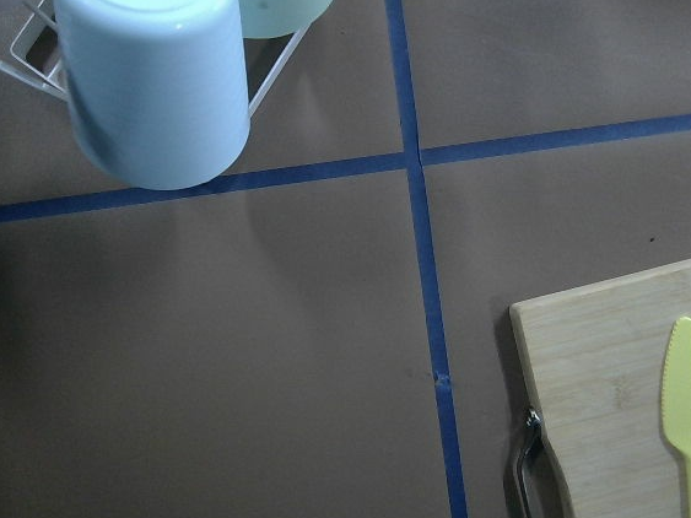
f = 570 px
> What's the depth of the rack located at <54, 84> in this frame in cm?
I'd say 32.8 cm.
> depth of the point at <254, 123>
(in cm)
About 33.6 cm from the camera.
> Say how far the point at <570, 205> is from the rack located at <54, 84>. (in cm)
Just about 31.0 cm.
